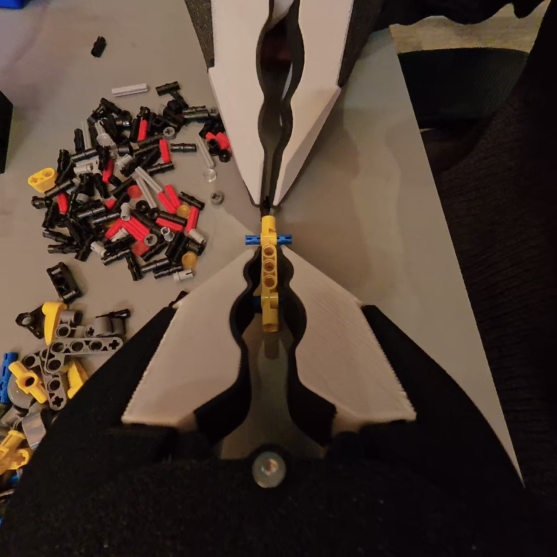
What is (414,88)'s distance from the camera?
0.30m

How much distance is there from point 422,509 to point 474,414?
2.8 centimetres

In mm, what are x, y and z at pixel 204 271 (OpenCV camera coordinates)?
(-42, -4, 166)

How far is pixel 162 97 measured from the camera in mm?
204

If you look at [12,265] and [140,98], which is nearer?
[12,265]

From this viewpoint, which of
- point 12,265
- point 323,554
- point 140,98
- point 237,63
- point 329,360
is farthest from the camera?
point 140,98

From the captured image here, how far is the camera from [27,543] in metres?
0.04

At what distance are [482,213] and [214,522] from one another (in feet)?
0.69

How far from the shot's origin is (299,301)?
0.326 feet

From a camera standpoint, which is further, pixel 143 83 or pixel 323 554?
pixel 143 83

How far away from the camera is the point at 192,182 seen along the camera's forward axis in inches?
7.25

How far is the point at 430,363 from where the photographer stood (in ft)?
0.26

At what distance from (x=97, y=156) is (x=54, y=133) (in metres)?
0.04

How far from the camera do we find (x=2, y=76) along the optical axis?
0.667ft

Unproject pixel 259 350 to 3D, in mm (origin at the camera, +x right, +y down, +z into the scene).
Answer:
(-10, 37, 154)

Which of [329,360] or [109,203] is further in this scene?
[109,203]

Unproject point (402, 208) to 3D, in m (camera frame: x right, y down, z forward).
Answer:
(0.076, -0.043, 0.186)

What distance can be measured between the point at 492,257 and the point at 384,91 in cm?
13.6

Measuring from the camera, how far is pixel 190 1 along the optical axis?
122mm

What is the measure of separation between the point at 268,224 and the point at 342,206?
5.8 centimetres

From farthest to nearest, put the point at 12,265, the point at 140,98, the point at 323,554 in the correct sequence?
the point at 140,98 → the point at 12,265 → the point at 323,554

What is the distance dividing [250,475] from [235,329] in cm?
4.2

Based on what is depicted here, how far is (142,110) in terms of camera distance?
19.1cm
